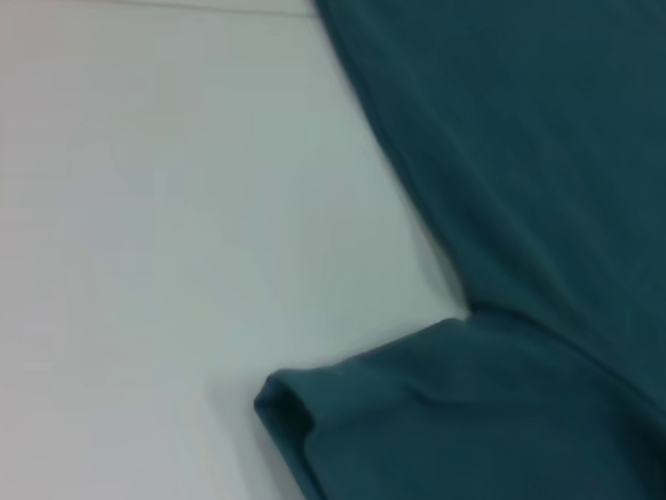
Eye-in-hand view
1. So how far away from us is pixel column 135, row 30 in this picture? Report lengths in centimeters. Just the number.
32.8
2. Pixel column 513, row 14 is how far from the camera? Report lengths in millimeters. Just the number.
396
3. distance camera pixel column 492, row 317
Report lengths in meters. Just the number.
0.274
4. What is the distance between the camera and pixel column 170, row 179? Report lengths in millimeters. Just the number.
282
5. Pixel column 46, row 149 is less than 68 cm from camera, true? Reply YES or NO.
YES.
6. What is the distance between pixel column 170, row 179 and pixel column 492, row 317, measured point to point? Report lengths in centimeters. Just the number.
10.3
